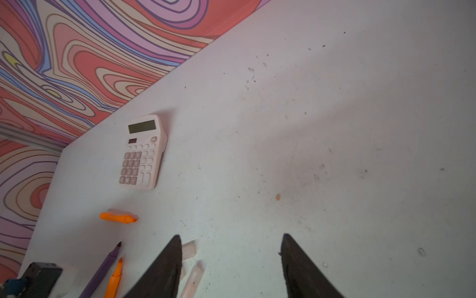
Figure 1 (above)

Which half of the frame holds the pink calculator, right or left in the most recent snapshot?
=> left
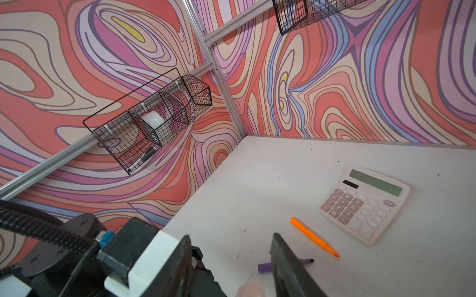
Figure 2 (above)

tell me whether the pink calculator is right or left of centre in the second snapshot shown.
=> right
